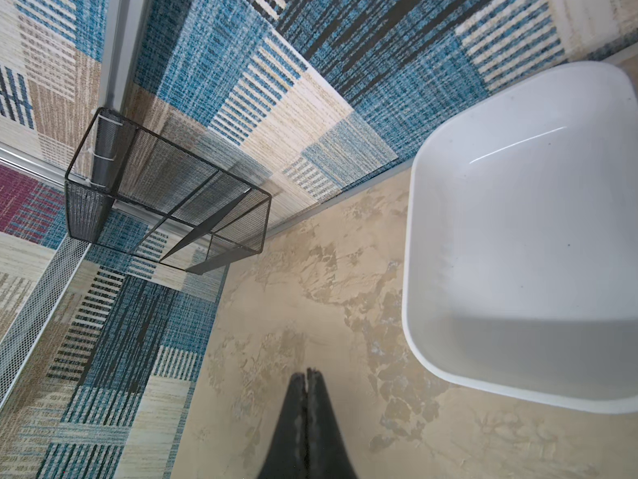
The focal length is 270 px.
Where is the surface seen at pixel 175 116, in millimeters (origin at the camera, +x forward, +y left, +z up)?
(455, 246, 198)

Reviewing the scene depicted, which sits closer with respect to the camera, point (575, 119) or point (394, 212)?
point (575, 119)

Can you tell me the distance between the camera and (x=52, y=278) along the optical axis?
58.2 centimetres

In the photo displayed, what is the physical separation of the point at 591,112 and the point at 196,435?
0.796 metres

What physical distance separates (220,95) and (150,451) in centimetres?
79.2

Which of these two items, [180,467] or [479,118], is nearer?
[479,118]

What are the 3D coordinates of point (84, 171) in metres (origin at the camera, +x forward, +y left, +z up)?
(0.630, 0.566, 0.154)

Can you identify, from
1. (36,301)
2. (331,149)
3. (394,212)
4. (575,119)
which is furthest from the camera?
(36,301)

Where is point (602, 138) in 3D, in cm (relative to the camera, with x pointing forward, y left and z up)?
(24.3, -23.9, 8.0)

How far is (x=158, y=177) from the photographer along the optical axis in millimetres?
620

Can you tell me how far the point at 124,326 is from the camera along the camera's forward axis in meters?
0.683

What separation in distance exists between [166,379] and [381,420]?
0.655m

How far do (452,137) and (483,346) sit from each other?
0.660ft

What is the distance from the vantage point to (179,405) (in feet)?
2.393

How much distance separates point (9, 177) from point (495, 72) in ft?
3.151

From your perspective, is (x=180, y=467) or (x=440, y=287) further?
(x=180, y=467)

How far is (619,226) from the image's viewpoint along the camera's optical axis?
0.221 m

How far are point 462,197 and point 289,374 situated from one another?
34.9 cm

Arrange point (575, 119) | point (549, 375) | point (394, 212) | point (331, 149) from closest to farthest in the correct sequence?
point (549, 375) → point (575, 119) → point (394, 212) → point (331, 149)

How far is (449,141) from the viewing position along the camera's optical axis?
310 mm

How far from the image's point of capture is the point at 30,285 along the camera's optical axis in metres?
0.584

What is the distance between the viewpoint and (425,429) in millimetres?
271

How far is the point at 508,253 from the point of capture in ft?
0.892
